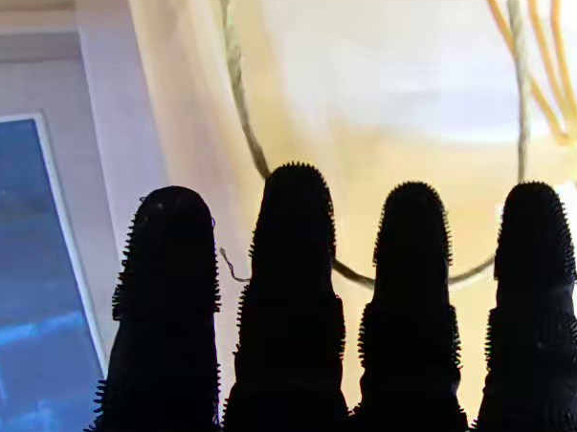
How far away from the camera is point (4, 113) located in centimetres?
35.0

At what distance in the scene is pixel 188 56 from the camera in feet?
1.253

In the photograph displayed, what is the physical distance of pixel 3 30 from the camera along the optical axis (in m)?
0.348

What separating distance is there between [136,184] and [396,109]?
0.215 metres

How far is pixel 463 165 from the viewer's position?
0.460 metres

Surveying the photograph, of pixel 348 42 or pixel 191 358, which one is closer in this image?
pixel 191 358

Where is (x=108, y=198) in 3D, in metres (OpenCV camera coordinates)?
(-0.110, -0.012, 0.363)

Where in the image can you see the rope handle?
(239, 87)

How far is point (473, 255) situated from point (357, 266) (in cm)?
11.9

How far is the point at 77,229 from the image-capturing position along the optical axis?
362mm

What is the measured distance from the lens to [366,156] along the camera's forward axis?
430 mm

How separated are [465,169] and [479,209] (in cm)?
4.0

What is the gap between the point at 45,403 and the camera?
14.46 inches

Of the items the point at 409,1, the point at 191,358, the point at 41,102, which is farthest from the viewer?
the point at 409,1

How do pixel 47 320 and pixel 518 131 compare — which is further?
pixel 518 131

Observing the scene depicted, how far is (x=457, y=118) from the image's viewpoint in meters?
0.462

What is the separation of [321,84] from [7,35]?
0.664ft

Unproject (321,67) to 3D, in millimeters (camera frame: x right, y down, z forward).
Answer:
(27, -119, 420)
